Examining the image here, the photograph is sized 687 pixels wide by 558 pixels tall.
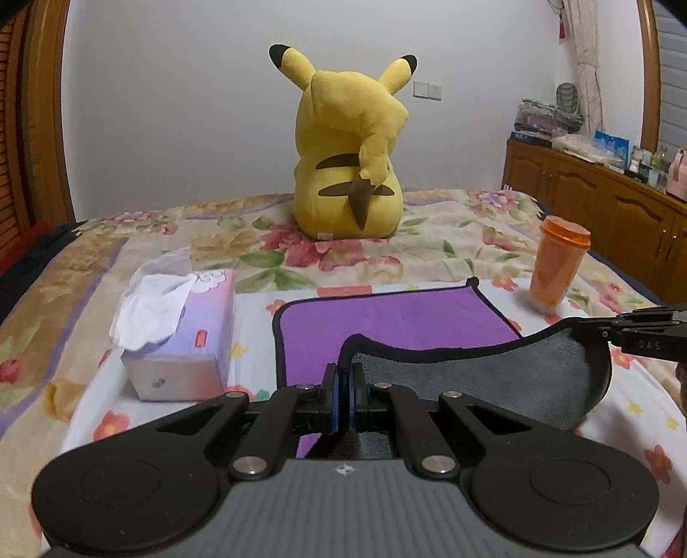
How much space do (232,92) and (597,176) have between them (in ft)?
5.703

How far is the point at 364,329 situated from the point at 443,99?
5.326 feet

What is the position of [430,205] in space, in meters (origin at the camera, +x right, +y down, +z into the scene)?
(0.235, -0.255, 0.849)

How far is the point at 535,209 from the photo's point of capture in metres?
0.903

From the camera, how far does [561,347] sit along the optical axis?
0.751 ft

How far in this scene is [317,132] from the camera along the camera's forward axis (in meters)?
0.565

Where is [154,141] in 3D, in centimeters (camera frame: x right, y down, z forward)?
(-93.2, -75.1, 121.1)

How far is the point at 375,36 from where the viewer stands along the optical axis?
1188 mm

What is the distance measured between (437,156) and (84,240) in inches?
65.89

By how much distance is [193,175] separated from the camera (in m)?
1.361

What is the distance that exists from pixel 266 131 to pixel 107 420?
4.780ft

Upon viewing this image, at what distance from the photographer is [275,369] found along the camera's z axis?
299mm

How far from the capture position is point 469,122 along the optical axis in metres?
1.532

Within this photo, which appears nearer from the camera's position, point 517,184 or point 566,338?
point 566,338

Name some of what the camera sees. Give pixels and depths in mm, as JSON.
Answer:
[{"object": "floral bed", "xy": [451, 241], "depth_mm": 657}, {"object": "purple towel", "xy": [395, 320], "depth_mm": 376}]

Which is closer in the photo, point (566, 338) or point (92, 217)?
point (566, 338)

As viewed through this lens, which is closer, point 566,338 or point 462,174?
point 566,338

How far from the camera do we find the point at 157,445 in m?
0.059
